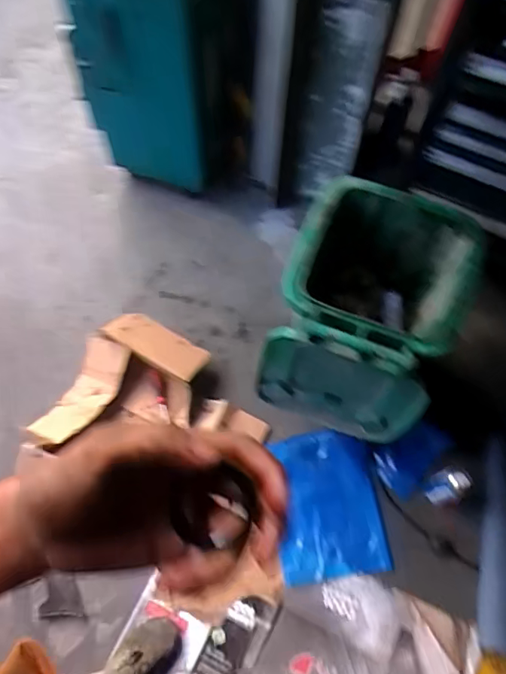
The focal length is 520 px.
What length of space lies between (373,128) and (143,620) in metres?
1.770

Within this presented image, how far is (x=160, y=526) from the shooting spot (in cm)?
26.9

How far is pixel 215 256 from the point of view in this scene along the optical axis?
5.676 ft

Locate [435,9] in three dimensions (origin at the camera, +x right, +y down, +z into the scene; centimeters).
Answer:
(65.1, -117.0, 184.0)

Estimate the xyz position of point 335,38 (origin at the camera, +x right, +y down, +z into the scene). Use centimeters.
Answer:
(20.9, -75.7, 130.9)

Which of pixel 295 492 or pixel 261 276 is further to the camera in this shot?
pixel 261 276

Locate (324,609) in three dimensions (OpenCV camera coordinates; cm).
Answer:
(17.5, 66.3, 125.2)

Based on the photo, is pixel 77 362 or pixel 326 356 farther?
pixel 77 362

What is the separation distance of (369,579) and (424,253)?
836 mm

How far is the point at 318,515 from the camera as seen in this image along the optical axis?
4.473 ft

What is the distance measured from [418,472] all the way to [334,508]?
25.5 centimetres

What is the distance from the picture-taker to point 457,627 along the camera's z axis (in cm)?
120.6

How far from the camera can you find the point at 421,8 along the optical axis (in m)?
1.782

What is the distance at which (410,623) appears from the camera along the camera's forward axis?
122.2 cm

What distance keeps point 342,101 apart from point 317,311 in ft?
2.343

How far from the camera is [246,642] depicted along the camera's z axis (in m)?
1.214

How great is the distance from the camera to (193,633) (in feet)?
3.965

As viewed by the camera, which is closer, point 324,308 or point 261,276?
point 324,308

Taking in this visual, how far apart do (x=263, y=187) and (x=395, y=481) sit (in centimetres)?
105.6

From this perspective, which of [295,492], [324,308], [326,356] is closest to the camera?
[324,308]

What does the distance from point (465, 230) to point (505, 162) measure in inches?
8.63

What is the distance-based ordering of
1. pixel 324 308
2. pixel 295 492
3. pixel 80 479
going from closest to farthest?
pixel 80 479 → pixel 324 308 → pixel 295 492

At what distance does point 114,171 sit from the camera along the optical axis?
1.786 meters
